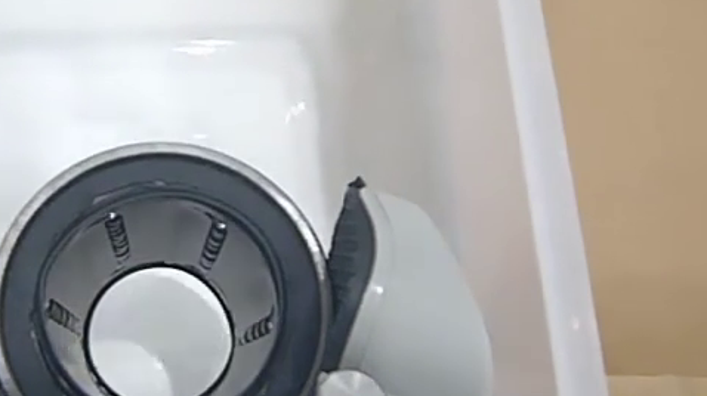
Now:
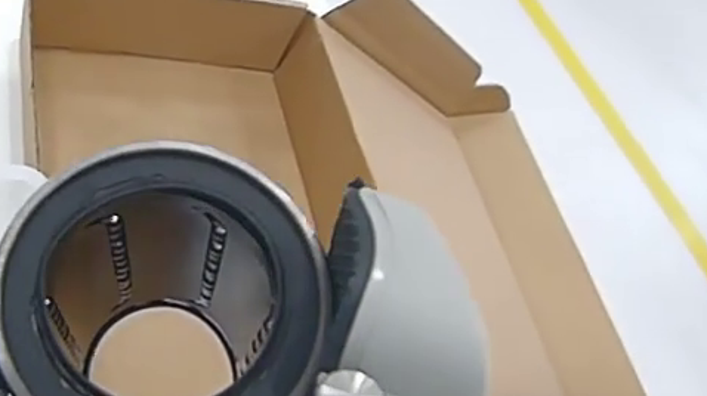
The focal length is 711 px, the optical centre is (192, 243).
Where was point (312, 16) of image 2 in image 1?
out of view
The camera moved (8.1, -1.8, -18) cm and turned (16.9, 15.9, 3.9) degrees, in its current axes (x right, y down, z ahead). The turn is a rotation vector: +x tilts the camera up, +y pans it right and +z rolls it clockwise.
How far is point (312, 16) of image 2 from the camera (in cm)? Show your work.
Same point in image 1: out of view, so can't triangulate
Estimated depth ≈ 53.0 cm
